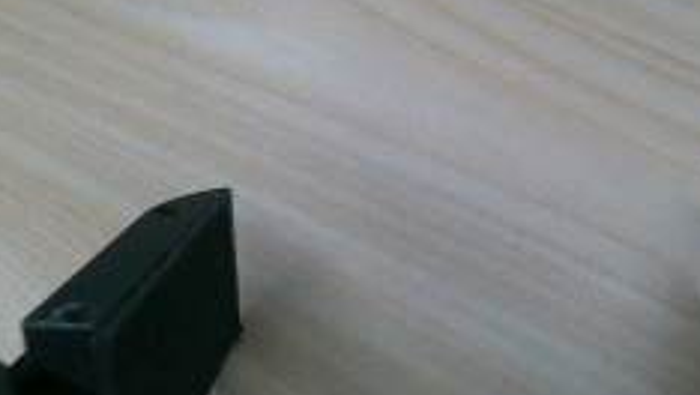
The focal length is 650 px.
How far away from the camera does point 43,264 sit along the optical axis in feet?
0.380

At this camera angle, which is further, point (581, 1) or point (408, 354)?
point (581, 1)

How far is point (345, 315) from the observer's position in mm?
106

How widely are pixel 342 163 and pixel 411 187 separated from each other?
0.013 metres

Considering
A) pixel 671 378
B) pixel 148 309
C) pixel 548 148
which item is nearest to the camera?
pixel 148 309

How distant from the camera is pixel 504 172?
0.379 feet

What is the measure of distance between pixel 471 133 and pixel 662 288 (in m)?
0.043

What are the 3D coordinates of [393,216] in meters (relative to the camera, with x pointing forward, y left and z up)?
(0.114, -0.008, -0.003)

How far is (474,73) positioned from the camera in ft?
0.415

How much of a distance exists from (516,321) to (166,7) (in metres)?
0.097

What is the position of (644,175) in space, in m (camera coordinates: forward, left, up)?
(0.112, -0.053, 0.004)

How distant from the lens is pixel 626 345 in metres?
0.099

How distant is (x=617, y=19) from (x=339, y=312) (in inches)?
3.28

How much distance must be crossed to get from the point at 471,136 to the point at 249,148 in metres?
0.041

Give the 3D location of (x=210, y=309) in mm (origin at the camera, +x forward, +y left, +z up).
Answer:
(83, 17, -14)

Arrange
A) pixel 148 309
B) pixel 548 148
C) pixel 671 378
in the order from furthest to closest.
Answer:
1. pixel 548 148
2. pixel 671 378
3. pixel 148 309

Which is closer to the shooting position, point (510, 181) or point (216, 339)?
point (216, 339)

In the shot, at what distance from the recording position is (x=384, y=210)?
0.374 feet

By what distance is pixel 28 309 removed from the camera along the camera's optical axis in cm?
11.2

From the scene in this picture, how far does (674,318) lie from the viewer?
100 millimetres

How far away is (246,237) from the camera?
0.115 m

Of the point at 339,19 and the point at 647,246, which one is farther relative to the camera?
the point at 339,19
